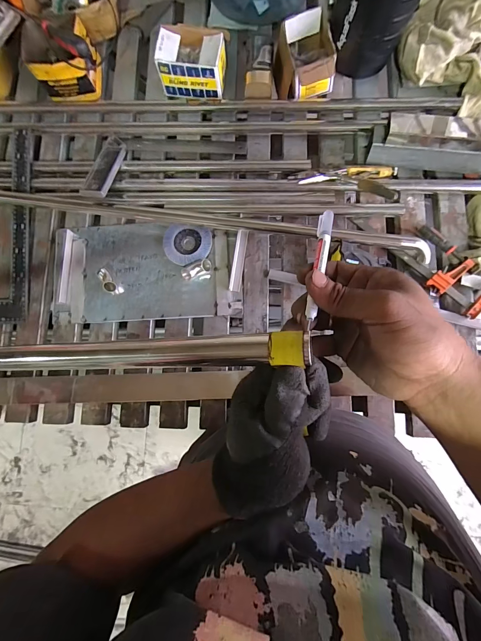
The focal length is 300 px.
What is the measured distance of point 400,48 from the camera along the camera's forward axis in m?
0.593

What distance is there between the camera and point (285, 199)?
59.8 centimetres

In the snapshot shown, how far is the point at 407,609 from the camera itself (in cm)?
18.8

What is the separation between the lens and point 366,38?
55.3 cm

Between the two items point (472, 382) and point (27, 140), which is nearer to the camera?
point (472, 382)

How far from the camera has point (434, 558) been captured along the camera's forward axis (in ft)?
0.787

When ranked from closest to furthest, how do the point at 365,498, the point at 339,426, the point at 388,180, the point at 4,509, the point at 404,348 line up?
the point at 404,348
the point at 365,498
the point at 339,426
the point at 388,180
the point at 4,509

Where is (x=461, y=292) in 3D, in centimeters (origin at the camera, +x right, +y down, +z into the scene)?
(41.9, -5.3, 57.2)

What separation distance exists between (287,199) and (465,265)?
13.70 inches

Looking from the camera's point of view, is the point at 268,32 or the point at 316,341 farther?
the point at 268,32

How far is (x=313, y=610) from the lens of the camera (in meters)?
0.210

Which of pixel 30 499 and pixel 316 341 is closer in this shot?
pixel 316 341

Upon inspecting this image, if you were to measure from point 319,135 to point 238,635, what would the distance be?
29.67 inches

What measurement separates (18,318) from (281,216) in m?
0.571

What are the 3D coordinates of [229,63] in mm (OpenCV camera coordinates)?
(-23, -558, 655)

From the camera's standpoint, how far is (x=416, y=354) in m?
0.210

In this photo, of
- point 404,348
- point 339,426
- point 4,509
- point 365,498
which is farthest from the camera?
point 4,509

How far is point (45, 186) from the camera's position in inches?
24.54

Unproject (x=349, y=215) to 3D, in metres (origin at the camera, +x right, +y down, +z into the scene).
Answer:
(0.214, -0.207, 0.597)

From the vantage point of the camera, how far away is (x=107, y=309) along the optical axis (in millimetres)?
601

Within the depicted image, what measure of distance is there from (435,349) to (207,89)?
666 millimetres

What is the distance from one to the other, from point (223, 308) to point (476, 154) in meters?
0.526

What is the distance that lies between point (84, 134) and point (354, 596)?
2.760 ft
